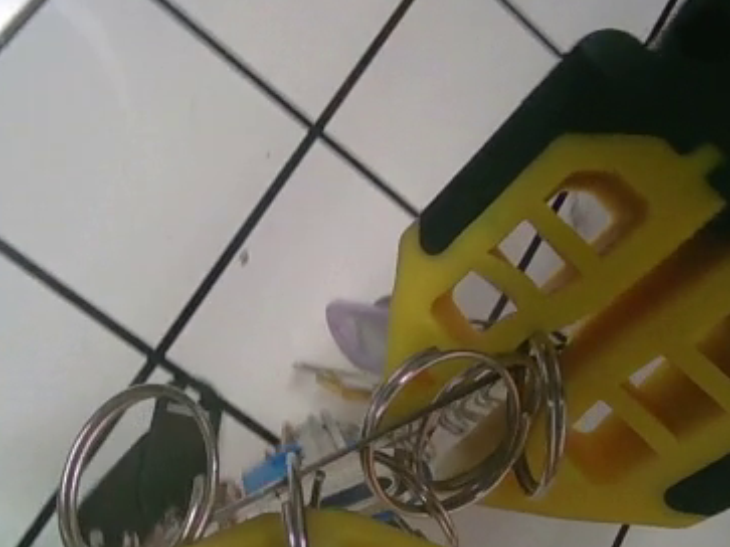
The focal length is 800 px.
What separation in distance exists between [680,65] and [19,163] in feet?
0.679

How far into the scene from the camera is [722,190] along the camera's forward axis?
9.7cm

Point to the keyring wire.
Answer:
(373, 447)

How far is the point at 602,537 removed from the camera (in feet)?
1.085

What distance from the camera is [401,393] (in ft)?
0.392

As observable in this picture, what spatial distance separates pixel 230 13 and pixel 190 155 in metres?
0.055

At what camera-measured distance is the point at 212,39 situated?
27.3 cm

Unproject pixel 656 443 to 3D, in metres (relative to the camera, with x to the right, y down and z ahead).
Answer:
(0.039, 0.023, 0.110)

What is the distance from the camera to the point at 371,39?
30.2cm

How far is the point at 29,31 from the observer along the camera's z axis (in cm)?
24.6

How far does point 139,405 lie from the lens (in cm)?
25.2

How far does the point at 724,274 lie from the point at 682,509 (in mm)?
34

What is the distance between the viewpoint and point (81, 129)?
251 mm

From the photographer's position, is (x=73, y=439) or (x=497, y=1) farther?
(x=497, y=1)

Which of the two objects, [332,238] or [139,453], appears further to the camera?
[332,238]

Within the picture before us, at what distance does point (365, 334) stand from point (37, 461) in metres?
0.119

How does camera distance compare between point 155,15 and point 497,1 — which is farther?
point 497,1

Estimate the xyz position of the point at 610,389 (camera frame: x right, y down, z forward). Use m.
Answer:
(0.033, 0.015, 0.110)
